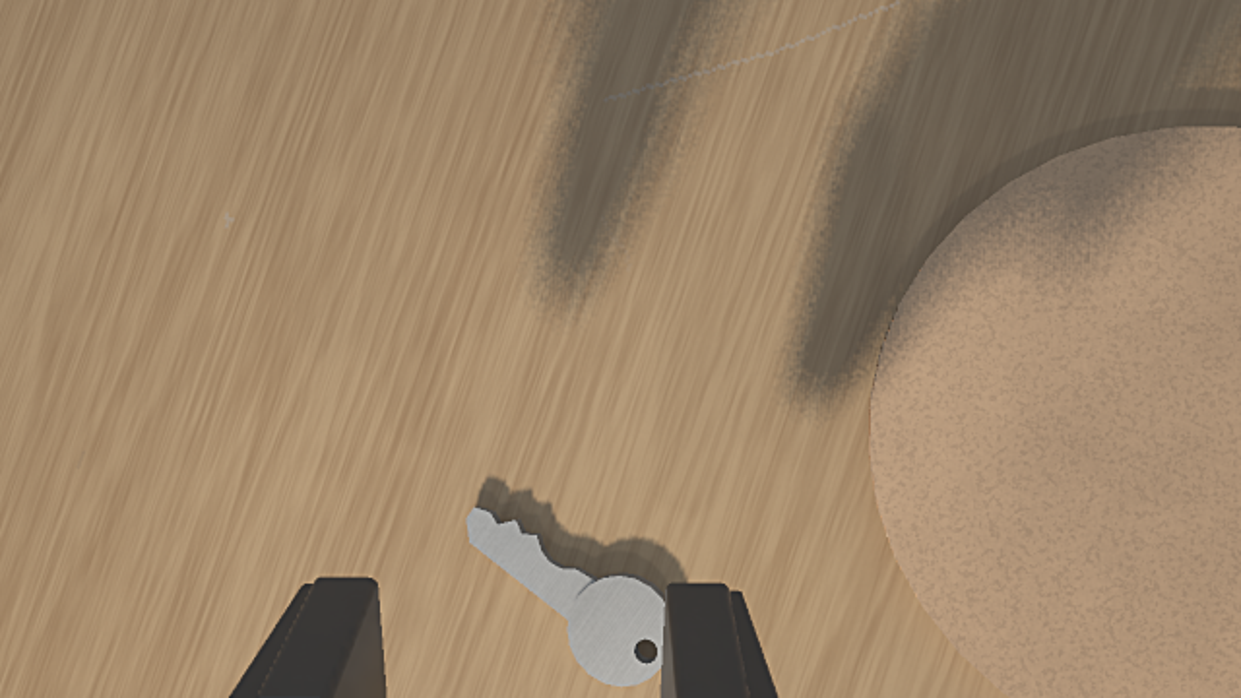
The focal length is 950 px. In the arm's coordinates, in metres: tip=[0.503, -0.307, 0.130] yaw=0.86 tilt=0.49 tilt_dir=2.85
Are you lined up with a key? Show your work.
Key: pixel (582, 600)
Spot straight below the gripper: (583, 610)
Gap right in the picture ≈ -0.001 m
Gap up in the picture ≈ 0.002 m
Picture right, in the arm's axes = (cos(yaw), sin(yaw)) = (cos(0.86), sin(0.86)) = (0.652, 0.758)
Picture up, in the arm's axes = (-sin(yaw), cos(yaw)) = (-0.758, 0.652)
Move = gap right * picture right + gap up * picture up = -0.001 * (0.652, 0.758) + 0.002 * (-0.758, 0.652) = (-0.002, 0.001) m
New position = tip + move = (0.503, -0.307) + (-0.002, 0.001) = (0.501, -0.306) m
Length of the move = sqrt((-0.002)^2 + 0.001^2) = 0.002 m
Lined up (within 0.02 m)? 0.002 < 0.02, so yes
